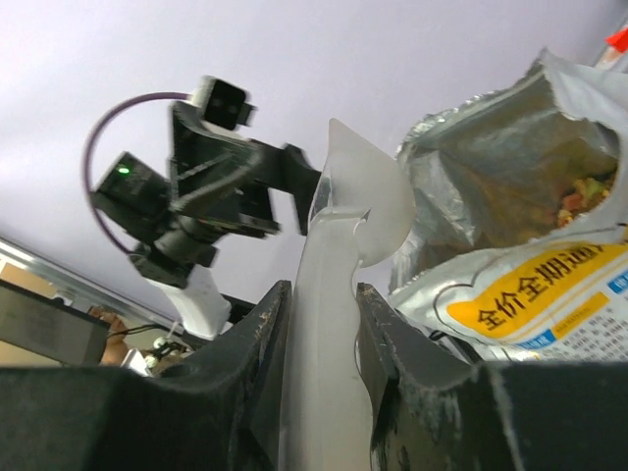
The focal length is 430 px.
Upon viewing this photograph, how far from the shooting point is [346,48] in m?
0.744

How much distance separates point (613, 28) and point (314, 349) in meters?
0.914

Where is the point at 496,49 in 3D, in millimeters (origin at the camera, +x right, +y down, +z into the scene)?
(337, -344, 773)

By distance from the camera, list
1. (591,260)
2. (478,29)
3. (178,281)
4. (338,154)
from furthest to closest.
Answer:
1. (478,29)
2. (178,281)
3. (591,260)
4. (338,154)

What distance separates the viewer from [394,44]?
752 millimetres

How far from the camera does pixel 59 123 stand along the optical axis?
0.716 meters

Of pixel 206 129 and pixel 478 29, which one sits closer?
pixel 206 129

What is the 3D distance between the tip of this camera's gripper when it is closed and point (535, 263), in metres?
0.168

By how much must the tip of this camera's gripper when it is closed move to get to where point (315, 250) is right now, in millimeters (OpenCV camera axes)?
(-4, -15, 4)

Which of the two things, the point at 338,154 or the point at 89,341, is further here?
the point at 89,341

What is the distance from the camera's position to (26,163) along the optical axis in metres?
0.724

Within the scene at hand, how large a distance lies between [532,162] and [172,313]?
685 mm

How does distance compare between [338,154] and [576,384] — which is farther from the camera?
[338,154]

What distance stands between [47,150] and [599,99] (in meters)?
0.786

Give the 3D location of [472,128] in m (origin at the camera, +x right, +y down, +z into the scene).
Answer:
(0.125, -0.085, 0.332)

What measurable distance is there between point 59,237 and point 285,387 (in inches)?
30.68

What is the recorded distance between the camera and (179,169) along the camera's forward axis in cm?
32.7

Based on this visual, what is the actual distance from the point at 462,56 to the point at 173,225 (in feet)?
2.070

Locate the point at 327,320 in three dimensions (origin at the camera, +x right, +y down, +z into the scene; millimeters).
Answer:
(4, 27, 133)

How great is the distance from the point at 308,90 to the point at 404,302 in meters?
0.555

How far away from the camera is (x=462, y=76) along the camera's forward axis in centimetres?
77.9

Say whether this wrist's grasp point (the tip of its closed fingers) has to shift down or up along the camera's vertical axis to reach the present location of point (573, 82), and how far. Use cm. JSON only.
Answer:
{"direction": "up", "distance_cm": 10.8}

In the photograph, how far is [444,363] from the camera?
0.077 metres

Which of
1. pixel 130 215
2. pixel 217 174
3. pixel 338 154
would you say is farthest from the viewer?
pixel 130 215

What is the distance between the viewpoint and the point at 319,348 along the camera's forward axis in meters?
0.127

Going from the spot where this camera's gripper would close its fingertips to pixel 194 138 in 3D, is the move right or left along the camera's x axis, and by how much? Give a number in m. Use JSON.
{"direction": "left", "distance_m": 0.097}

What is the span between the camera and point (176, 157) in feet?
1.087
